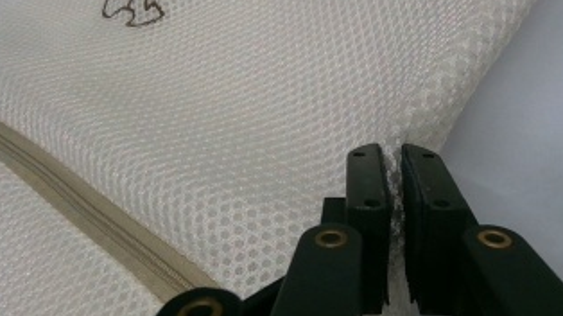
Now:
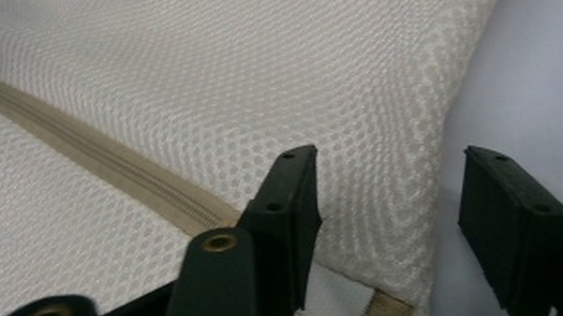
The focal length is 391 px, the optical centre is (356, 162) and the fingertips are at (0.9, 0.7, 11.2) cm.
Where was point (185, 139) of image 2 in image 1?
[167, 200]
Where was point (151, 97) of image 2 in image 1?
[137, 150]
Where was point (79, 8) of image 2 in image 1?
[76, 40]
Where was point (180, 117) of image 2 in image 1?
[163, 175]
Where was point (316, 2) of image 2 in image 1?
[314, 54]
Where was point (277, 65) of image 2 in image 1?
[267, 124]
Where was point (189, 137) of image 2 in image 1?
[170, 199]
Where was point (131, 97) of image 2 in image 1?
[118, 148]
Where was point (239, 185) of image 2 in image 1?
[217, 256]
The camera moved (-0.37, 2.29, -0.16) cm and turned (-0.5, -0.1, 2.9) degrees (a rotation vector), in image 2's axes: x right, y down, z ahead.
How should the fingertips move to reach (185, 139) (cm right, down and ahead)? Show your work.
Same point in image 1: (167, 200)
Lens distortion: small
With the camera's turn undone = (167, 200) rotated by (0.5, 0.1, -2.9) degrees = (170, 206)
Disparity in y = 206 - 139 = 67 px
Pixels from centre = 206 - 162 = 44 px
Depth = (focal length * move down - pixels from centre * move ahead) / disparity = (391 * 2.29 - 44 * (-0.16)) / 67 = (895.39 - (-7.04)) / 67 = 902.43 / 67 = 13.5 cm
Right of the camera = (x - centre x) * depth / focal length = (185 - 356) * 13.5 / 391 = -5.9 cm
Down from the camera = (y - centre y) * depth / focal length = (139 - 162) * 13.5 / 391 = -0.8 cm
Offset = (right, down, depth) - fingertips = (-5.9, -0.8, 13.5) - (0.9, 0.7, 11.2) = (-6.8, -1.5, 2.3) cm
Between the fingers? no
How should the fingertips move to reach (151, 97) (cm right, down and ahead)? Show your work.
Same point in image 1: (137, 150)
Lens distortion: small
With the camera's turn undone = (137, 150) rotated by (0.5, 0.1, -2.9) degrees = (137, 158)
Disparity in y = 158 - 97 = 61 px
Pixels from centre = 158 - 162 = -4 px
Depth = (focal length * move down - pixels from centre * move ahead) / disparity = (391 * 2.29 - (-4) * (-0.16)) / 61 = (895.39 - 0.64) / 61 = 894.75 / 61 = 14.7 cm
Right of the camera = (x - centre x) * depth / focal length = (151 - 356) * 14.7 / 391 = -7.7 cm
Down from the camera = (y - centre y) * depth / focal length = (97 - 162) * 14.7 / 391 = -2.4 cm
Offset = (right, down, depth) - fingertips = (-7.7, -2.4, 14.7) - (0.9, 0.7, 11.2) = (-8.6, -3.1, 3.5) cm
Between the fingers? no
